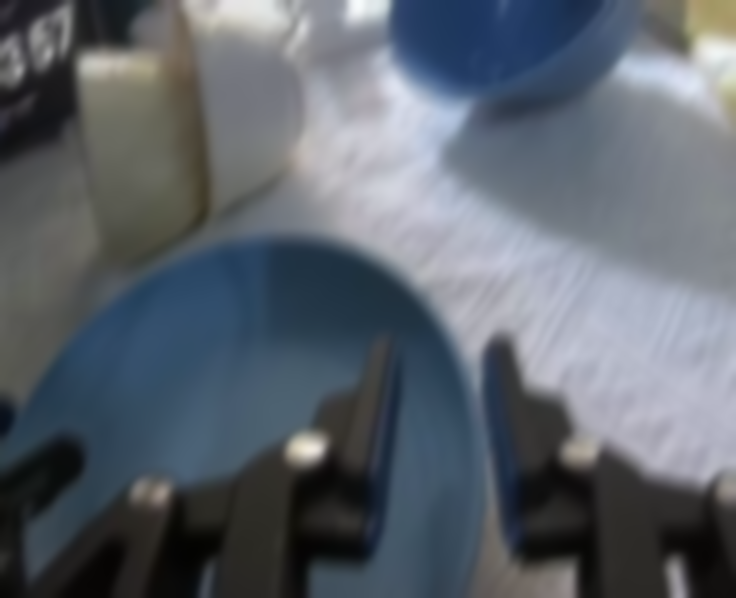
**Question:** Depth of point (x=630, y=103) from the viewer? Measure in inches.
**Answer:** 9.9

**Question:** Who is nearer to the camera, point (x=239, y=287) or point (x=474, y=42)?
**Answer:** point (x=239, y=287)

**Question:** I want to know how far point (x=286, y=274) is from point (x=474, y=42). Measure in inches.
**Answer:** 7.9

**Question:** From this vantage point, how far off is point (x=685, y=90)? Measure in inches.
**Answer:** 9.7

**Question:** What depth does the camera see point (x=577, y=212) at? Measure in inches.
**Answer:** 8.5

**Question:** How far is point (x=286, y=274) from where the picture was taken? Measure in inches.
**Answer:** 7.8

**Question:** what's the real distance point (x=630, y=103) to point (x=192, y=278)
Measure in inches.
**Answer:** 9.8

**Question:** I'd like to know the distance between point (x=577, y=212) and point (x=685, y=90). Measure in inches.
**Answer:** 5.0

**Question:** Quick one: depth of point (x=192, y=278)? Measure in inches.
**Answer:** 8.2

